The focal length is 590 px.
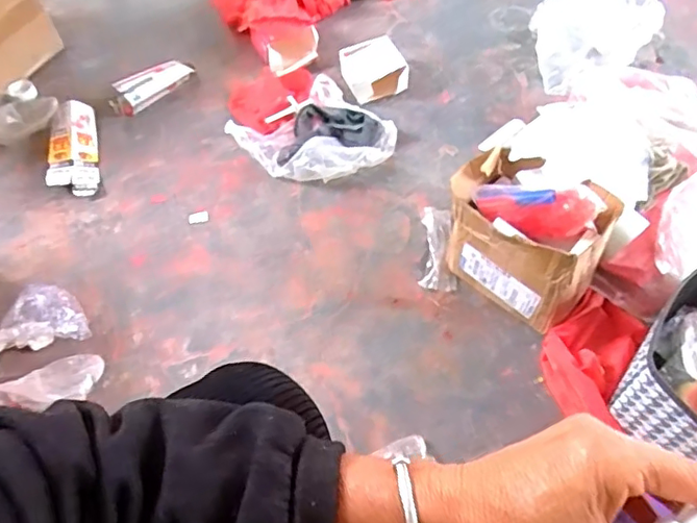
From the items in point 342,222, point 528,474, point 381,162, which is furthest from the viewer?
point 381,162

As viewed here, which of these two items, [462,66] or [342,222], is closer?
[342,222]

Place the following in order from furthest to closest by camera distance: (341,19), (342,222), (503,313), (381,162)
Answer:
(341,19) > (381,162) > (342,222) > (503,313)

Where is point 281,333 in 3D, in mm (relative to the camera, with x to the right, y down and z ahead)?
(-99, 108, 872)

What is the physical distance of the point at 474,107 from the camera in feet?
3.95

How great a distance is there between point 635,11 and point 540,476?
4.234 ft

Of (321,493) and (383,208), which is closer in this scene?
(321,493)

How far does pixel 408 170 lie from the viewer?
1.09 m

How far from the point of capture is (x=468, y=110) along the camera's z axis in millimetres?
1199

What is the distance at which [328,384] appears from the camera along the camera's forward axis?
83.3 cm

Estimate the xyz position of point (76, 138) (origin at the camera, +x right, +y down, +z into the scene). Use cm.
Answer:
(-51.3, -23.3, 110.8)

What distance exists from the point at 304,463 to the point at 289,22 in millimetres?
1246

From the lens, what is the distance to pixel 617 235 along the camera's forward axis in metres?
0.82

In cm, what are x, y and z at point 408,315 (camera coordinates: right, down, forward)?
(9.3, 8.3, 90.5)

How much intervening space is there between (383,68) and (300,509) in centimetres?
108.4

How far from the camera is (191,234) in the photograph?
3.268 ft

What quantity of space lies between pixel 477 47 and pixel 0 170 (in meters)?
1.02

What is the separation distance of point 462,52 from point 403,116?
269 millimetres

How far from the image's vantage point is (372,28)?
142.3 cm

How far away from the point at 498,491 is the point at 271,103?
101.8 centimetres

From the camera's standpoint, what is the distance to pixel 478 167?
83.4 cm

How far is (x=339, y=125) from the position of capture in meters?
1.14
